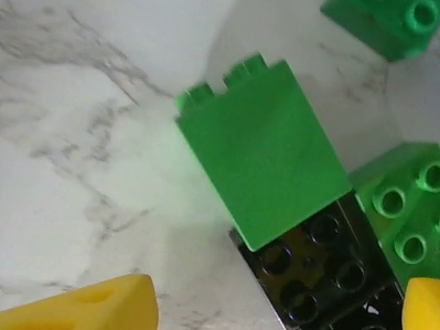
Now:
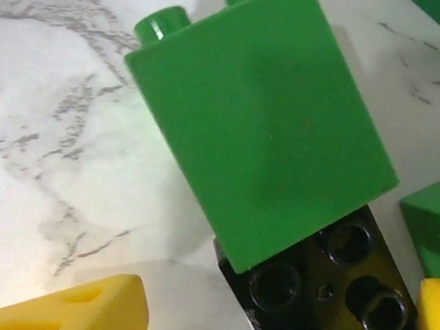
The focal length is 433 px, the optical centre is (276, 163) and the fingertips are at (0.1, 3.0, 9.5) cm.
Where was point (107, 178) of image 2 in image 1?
[129, 173]
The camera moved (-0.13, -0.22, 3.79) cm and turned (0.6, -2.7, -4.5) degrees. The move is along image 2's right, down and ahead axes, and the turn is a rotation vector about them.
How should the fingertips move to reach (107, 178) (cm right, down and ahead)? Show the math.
Same point in image 1: (129, 173)
Lens distortion: small
With the camera's turn undone = (129, 173) rotated by (-0.6, 2.7, 4.5) degrees = (151, 167)
Shift in x = 151 − 107 = 44 px
Pixels from centre = 151 − 276 = -125 px
Depth = (focal length × move right − pixels from centre × move ahead) ÷ shift = (433 × (-0.13) − (-125) × 3.79) ÷ 44 = (-56.29 − (-473.75)) ÷ 44 = 417.46 ÷ 44 = 9.5 cm
Right of the camera = (x − centre x) × depth ÷ focal length = (107 − 276) × 9.5 ÷ 433 = -3.7 cm
Down from the camera = (y − centre y) × depth ÷ focal length = (178 − 163) × 9.5 ÷ 433 = 0.3 cm
From the fingertips = (right, down, depth) − fingertips = (-3.7, 0.3, 9.5) − (0.1, 3.0, 9.5) = (-3.8, -2.7, 0.0) cm
Between the fingers? no
